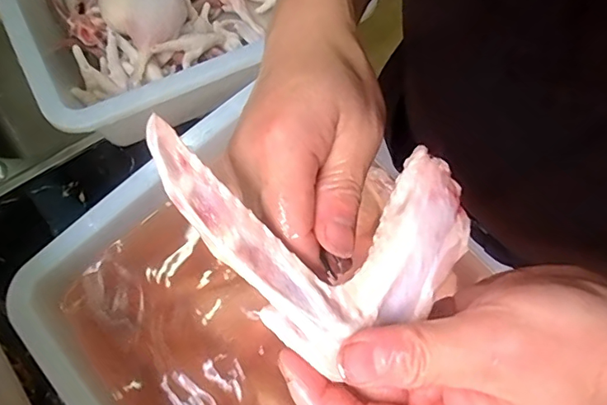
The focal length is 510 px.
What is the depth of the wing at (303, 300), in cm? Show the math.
Endpoints: (163, 186), (460, 189)
Real size: about 12.1 cm
Size in pixels = sqrt((460 - 163)^2 + (189 - 186)^2) = 297 px
Depth = focal length * real size / size in pixels = 510 * 12.1 / 297 = 20.8 cm
